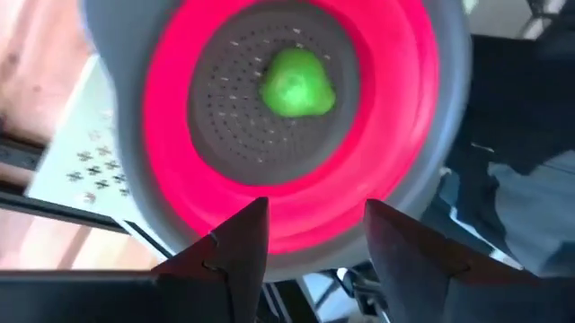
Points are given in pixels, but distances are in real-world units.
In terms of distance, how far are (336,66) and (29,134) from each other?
31.5 cm

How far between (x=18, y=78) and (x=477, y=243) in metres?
0.81

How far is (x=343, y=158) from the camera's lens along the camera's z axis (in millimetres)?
243

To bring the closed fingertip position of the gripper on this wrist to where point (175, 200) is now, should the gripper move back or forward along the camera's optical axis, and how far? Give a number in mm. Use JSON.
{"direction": "forward", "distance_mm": 46}

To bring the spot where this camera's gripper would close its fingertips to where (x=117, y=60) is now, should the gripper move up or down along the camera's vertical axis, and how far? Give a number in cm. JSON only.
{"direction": "up", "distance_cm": 5.7}

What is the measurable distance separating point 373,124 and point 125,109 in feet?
0.57

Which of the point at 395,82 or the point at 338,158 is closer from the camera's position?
the point at 395,82

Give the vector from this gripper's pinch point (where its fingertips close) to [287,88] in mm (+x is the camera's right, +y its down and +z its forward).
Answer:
(-11, -71, 91)

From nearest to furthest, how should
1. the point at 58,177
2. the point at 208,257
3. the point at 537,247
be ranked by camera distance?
the point at 208,257, the point at 58,177, the point at 537,247

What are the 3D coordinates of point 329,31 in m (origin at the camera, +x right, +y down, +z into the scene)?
(0.028, -0.093, 0.203)

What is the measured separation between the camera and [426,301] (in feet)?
0.22

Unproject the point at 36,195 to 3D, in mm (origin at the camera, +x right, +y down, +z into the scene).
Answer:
(-162, 20, 185)

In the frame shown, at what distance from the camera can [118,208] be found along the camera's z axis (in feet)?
0.69

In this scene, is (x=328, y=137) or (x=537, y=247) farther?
(x=537, y=247)

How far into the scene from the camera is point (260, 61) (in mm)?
200

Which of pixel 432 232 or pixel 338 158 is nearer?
pixel 432 232

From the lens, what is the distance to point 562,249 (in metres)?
0.46

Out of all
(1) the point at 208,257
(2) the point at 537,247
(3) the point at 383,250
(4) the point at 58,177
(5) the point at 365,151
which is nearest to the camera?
(1) the point at 208,257

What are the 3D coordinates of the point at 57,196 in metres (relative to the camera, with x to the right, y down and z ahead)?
(-0.153, 0.022, 0.190)

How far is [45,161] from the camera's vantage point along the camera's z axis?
0.18 meters

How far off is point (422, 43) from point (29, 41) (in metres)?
0.33

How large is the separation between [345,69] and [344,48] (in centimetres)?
1.6

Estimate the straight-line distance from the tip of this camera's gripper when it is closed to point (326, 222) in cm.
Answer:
12.1

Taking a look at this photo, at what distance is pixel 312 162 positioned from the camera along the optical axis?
0.815ft

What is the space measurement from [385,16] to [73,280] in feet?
0.63

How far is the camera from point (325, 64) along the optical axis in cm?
21.8

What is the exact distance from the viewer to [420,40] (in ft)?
0.58
